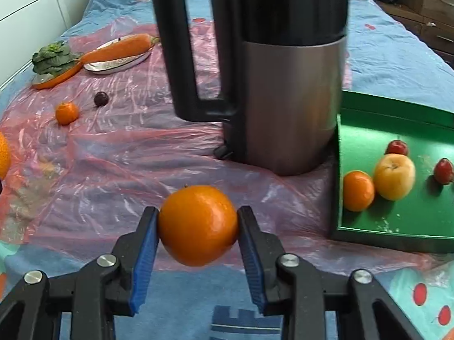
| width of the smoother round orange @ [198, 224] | 37 mm |
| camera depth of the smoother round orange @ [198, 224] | 102 mm |
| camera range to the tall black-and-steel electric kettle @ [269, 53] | 188 mm |
